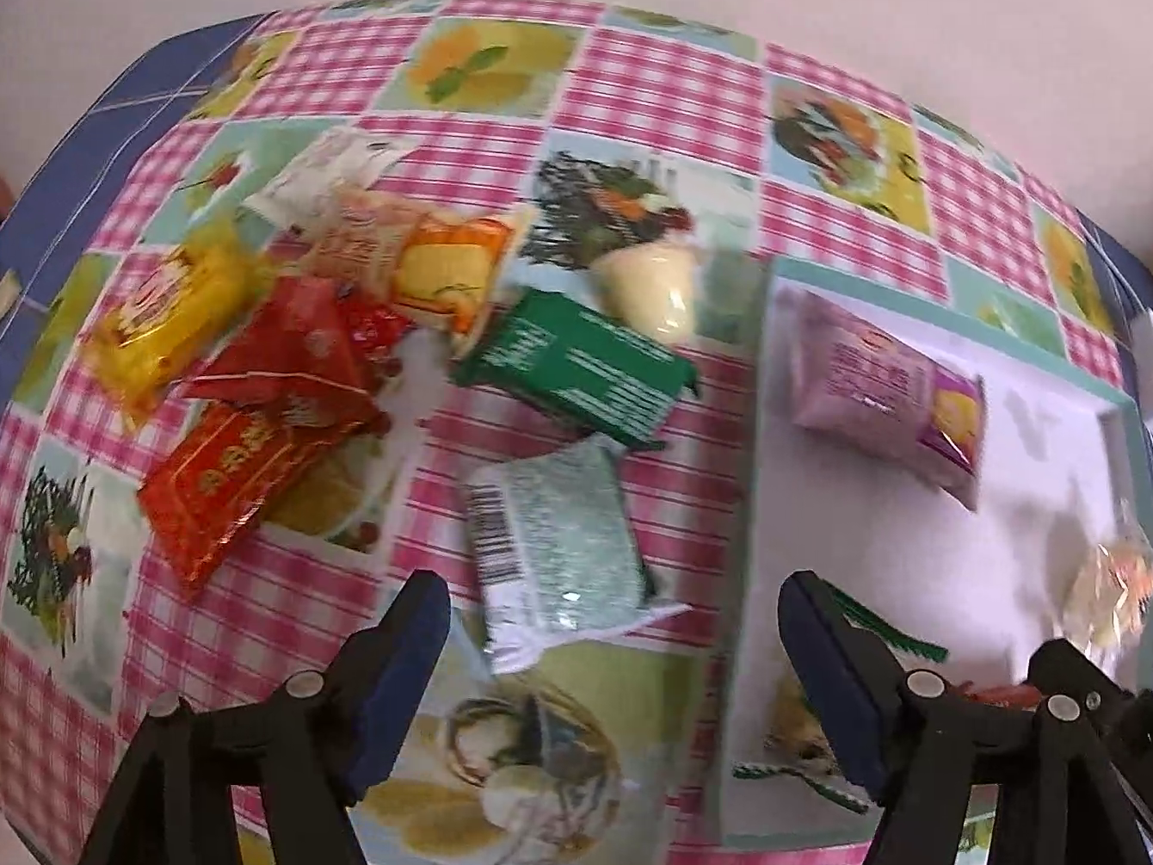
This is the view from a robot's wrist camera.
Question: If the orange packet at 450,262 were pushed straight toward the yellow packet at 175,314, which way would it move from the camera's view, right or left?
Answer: Left.

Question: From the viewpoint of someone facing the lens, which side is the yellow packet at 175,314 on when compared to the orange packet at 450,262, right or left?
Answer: Right.

